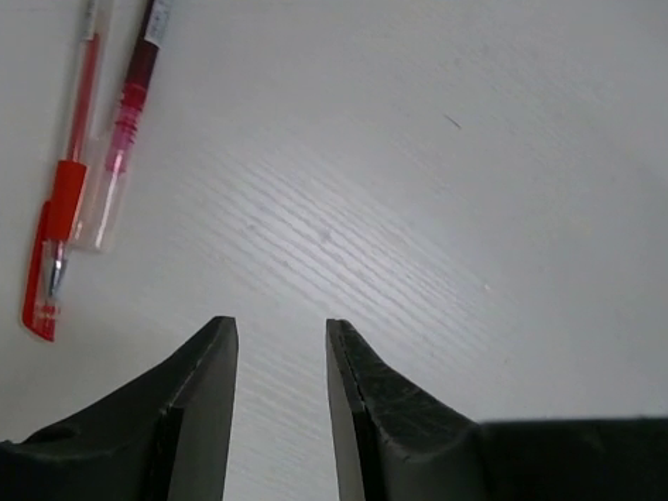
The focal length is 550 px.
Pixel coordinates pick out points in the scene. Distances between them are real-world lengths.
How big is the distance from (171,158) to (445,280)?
13.9 centimetres

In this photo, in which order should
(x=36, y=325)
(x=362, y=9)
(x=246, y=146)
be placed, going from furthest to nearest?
(x=362, y=9) > (x=246, y=146) > (x=36, y=325)

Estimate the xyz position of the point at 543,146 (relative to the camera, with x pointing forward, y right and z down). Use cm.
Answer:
(29.8, 10.9, -5.5)

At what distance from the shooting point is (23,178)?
0.646ft

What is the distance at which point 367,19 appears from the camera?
25.8cm

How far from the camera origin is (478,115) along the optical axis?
28.1 centimetres

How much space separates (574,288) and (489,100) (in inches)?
4.33

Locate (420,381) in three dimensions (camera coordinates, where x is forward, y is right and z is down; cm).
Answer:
(26.2, 4.0, 6.2)

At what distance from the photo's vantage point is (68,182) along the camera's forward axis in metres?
0.196

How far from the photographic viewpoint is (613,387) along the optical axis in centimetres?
31.2

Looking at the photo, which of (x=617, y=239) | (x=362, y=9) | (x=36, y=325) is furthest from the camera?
(x=617, y=239)

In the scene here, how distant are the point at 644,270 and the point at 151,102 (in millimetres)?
282

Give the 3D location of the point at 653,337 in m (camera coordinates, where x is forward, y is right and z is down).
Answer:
(0.326, 0.184, 0.051)

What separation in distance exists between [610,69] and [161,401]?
322 millimetres

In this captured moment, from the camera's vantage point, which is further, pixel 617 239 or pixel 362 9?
pixel 617 239

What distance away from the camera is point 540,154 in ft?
0.973

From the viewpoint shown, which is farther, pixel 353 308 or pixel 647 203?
pixel 647 203

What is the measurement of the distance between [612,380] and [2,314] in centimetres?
30.4

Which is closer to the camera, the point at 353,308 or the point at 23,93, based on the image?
the point at 23,93

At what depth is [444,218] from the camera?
10.66 inches

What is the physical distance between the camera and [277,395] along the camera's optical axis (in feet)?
0.764

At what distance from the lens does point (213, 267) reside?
0.735 feet

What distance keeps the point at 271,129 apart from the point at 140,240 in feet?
0.239
